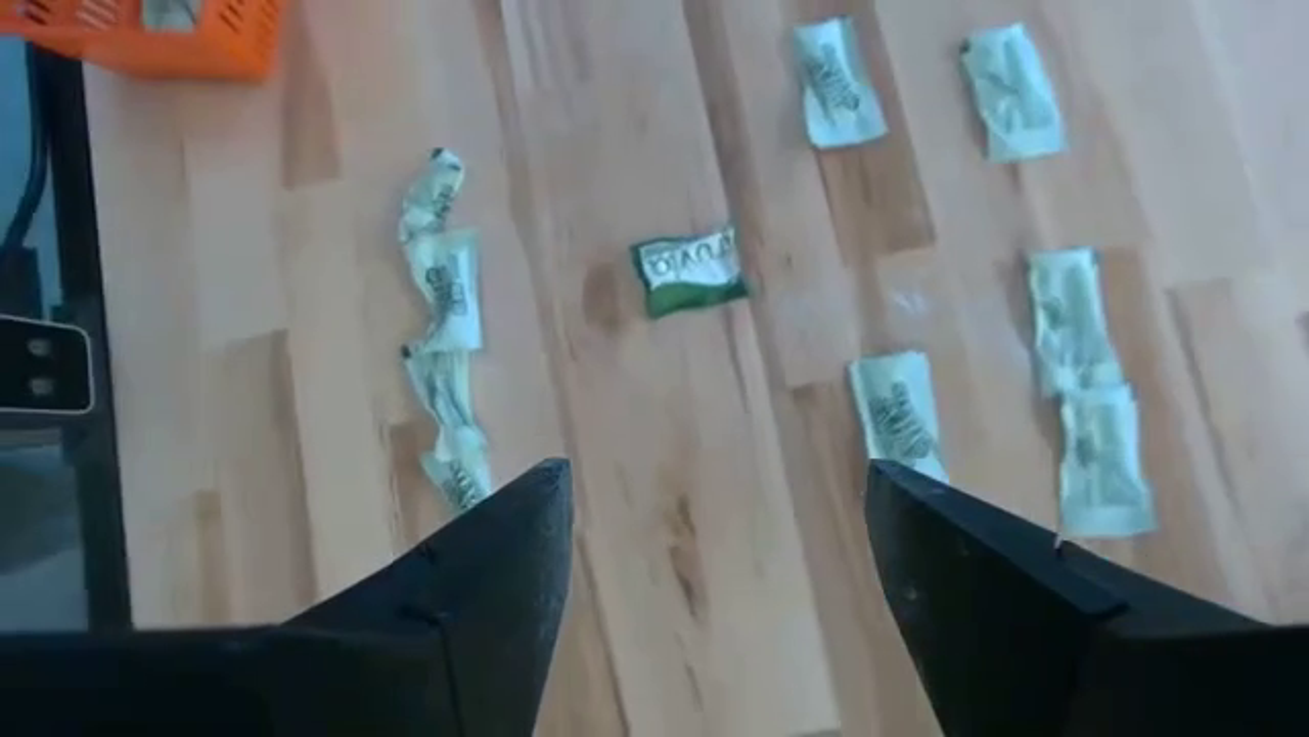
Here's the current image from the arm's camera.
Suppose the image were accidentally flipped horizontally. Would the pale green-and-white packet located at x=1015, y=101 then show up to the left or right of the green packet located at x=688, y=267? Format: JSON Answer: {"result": "left"}
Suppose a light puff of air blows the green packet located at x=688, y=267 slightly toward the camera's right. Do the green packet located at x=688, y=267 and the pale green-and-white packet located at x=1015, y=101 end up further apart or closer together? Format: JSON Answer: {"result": "closer together"}
